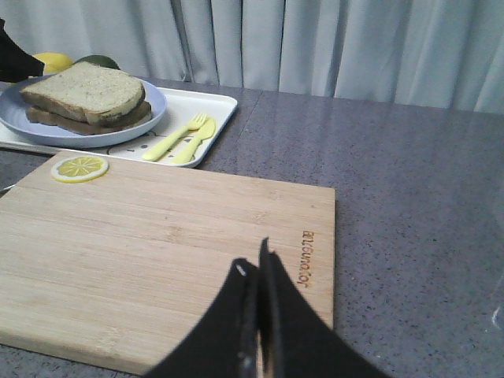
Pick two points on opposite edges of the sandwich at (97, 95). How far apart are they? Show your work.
True size ≈ 16.1 cm
Endpoints: (27, 115), (142, 84)
Size in pixels = √((142 − 27)² + (115 − 84)²) = 119 px
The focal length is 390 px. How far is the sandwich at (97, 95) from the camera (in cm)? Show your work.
Depth = focal length × true size / size in pixels = 390 × 16.1 / 119 = 52.8 cm
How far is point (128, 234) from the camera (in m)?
0.347
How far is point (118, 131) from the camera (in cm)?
51.1
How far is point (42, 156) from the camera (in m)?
0.490
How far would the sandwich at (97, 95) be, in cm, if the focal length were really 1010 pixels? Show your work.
Depth = focal length × true size / size in pixels = 1010 × 16.1 / 119 = 136.6 cm
